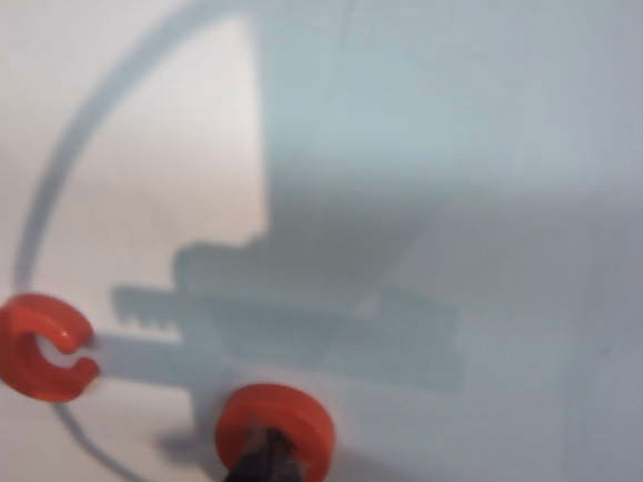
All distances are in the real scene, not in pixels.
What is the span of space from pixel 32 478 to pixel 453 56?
13.3 centimetres

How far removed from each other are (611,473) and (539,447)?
0.048ft

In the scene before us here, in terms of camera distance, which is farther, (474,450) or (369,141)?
(474,450)

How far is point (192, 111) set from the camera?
78 millimetres

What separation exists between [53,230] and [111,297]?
0.016 metres

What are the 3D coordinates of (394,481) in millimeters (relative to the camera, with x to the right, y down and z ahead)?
(15, 49, 104)

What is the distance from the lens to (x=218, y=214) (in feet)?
0.277

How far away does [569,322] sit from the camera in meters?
0.083

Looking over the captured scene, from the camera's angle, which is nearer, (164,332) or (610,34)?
(610,34)

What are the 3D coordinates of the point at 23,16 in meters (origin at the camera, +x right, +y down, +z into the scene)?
(-0.044, -0.034, 0.075)

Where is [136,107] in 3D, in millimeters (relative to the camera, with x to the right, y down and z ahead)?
(-29, -21, 79)

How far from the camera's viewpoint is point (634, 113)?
2.69 inches

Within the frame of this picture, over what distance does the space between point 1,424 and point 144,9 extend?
0.327 feet

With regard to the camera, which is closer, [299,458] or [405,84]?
[405,84]

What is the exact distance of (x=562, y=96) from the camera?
0.069 metres

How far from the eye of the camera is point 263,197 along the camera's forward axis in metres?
0.082

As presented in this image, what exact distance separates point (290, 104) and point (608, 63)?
43 mm

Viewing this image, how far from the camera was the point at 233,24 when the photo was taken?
71 mm

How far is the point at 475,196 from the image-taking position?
0.076 meters

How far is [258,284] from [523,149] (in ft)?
0.158

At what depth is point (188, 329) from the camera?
0.315 ft
